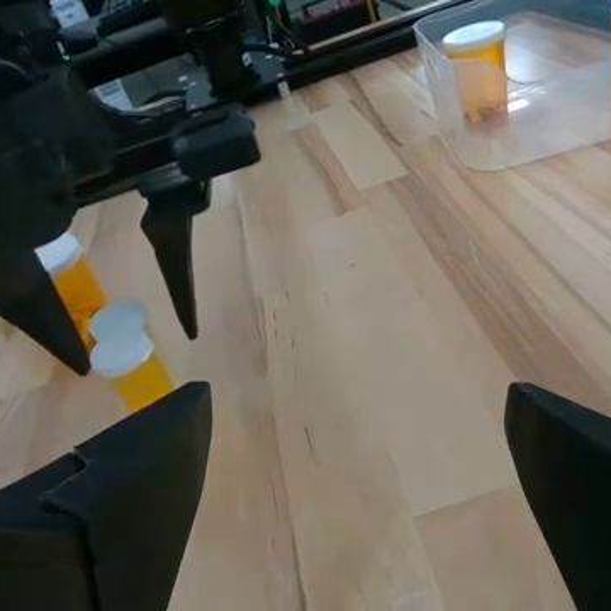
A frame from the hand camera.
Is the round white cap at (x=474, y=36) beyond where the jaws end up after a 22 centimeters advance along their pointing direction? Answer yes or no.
Yes.

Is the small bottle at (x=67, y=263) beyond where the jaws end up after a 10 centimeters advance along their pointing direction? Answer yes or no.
Yes.

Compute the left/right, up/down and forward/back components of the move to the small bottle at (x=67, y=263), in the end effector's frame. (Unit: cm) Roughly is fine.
In the end effector's own frame, reaching the small bottle at (x=67, y=263) takes a move of 16 centimeters left, 3 centimeters down and 22 centimeters forward.

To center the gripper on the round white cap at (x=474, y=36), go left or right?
The answer is right.

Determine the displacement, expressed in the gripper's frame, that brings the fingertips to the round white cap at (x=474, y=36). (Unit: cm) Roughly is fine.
You'd move 10 centimeters right, 10 centimeters up and 34 centimeters forward.

